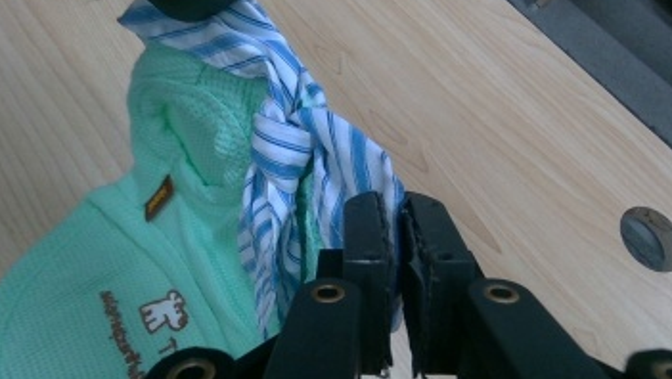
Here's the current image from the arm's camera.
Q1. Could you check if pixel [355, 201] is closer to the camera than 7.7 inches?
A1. yes

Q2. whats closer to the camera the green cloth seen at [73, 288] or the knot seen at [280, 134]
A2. the knot

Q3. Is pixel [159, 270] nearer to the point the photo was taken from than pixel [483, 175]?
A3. yes

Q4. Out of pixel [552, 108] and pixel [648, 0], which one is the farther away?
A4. pixel [648, 0]

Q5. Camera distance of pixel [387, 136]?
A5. 11.4 inches

